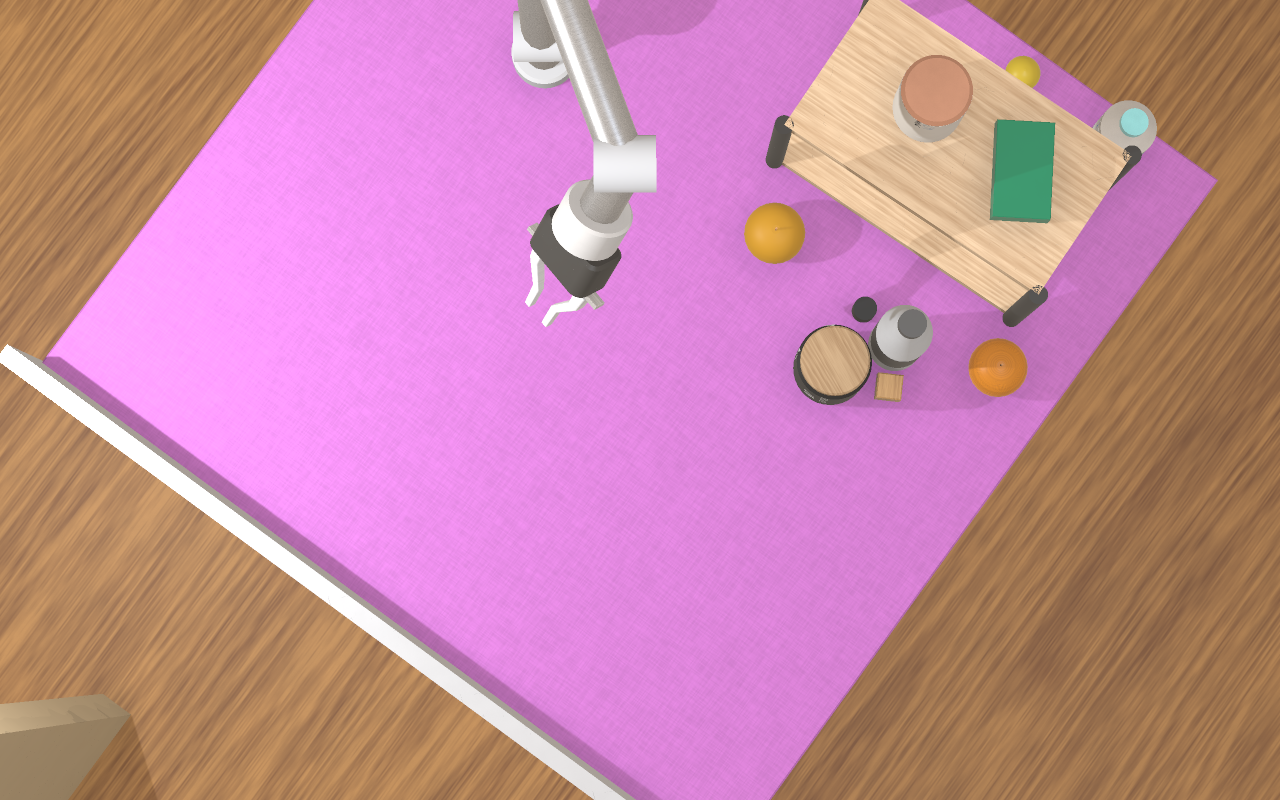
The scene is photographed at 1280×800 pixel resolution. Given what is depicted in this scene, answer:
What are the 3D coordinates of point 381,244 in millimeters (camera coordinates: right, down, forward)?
(-293, -176, 3419)

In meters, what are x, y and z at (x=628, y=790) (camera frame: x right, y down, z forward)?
(-0.013, 0.436, 3.370)

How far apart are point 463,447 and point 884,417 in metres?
0.475

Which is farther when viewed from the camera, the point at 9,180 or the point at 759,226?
the point at 9,180

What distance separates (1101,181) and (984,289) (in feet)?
0.838

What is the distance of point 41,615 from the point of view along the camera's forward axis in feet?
13.100

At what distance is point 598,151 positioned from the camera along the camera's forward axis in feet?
9.621

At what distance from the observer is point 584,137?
3428 mm

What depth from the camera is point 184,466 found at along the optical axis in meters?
3.399

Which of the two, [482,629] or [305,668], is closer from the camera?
[482,629]

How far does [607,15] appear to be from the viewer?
3.439 meters

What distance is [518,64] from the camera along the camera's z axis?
11.153 feet

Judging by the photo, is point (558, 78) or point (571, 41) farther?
point (558, 78)

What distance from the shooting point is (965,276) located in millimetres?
3398

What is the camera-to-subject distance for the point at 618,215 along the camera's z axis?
3.001 metres

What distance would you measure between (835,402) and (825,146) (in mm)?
323

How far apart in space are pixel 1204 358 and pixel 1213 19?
0.458m
